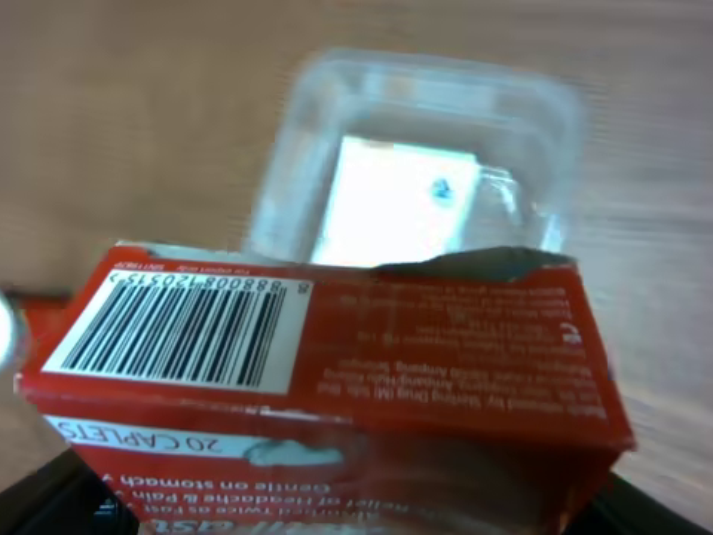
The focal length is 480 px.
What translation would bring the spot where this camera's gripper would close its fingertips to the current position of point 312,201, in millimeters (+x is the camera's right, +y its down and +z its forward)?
(-23, -81, 241)

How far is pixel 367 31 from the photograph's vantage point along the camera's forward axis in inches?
13.50

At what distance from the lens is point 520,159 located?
12.11 inches

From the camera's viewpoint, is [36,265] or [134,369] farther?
[36,265]

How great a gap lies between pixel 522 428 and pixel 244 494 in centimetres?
3.9

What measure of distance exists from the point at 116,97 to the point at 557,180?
0.35 m

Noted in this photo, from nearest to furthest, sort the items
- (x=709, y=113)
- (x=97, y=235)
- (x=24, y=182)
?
(x=709, y=113) → (x=97, y=235) → (x=24, y=182)

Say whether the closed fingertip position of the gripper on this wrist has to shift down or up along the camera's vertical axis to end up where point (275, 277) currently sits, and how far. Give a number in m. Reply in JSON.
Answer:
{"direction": "up", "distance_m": 0.033}

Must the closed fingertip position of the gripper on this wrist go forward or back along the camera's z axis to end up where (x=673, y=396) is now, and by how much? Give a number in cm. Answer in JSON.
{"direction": "forward", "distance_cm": 17.8}

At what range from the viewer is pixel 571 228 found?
296 mm

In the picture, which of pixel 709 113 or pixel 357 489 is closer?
pixel 357 489

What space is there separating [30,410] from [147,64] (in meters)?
0.30

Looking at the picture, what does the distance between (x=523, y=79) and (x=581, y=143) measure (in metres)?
0.06

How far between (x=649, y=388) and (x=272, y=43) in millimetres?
336

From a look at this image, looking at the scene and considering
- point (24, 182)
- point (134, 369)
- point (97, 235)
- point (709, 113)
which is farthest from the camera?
point (24, 182)

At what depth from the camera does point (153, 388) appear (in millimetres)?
54

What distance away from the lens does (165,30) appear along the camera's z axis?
385 mm

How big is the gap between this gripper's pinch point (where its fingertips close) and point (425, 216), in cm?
23.8

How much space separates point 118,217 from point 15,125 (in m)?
0.15

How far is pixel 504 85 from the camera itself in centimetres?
31.6

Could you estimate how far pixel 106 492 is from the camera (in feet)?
0.24

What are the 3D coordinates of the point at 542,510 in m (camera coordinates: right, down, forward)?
(0.024, 0.031, 0.064)

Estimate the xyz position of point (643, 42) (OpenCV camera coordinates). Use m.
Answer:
(0.171, -0.135, 0.300)

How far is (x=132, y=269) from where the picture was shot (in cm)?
6.7

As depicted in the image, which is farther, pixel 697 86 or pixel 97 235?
pixel 97 235

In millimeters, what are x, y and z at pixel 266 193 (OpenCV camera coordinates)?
(-65, -53, 344)

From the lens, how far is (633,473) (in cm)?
27.2
